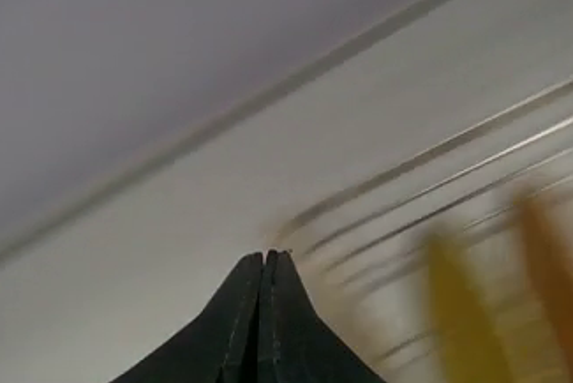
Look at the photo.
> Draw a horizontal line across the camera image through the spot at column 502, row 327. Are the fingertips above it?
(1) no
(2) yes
(2) yes
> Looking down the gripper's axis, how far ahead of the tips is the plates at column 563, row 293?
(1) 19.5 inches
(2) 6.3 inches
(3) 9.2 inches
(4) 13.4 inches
(2) 6.3 inches
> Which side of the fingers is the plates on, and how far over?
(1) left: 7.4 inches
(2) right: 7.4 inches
(2) right: 7.4 inches
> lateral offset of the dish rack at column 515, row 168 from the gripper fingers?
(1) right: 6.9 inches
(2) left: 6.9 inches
(1) right: 6.9 inches
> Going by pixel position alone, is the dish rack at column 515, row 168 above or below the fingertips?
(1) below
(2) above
(2) above
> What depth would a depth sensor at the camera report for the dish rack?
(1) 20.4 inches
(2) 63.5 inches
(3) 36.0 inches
(1) 20.4 inches
